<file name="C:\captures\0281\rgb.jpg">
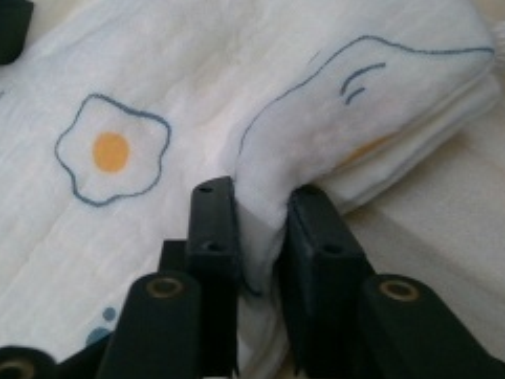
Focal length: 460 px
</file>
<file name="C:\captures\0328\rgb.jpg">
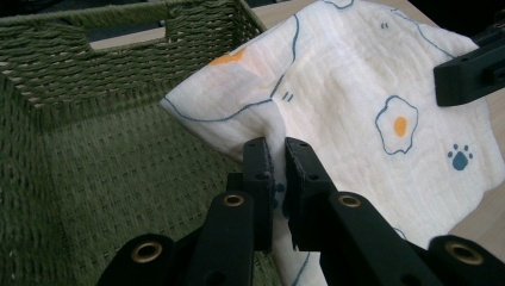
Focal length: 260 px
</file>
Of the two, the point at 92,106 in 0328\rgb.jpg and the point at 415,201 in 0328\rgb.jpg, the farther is the point at 92,106 in 0328\rgb.jpg.
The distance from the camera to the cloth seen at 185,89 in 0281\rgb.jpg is 11 centimetres.
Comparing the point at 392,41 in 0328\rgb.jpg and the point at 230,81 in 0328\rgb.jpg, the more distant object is the point at 392,41 in 0328\rgb.jpg.
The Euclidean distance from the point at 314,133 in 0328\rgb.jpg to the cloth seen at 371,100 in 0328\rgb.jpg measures 3 centimetres.
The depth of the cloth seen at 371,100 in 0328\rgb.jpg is 12 centimetres.
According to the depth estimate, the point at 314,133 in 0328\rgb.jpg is 11 centimetres from the camera.
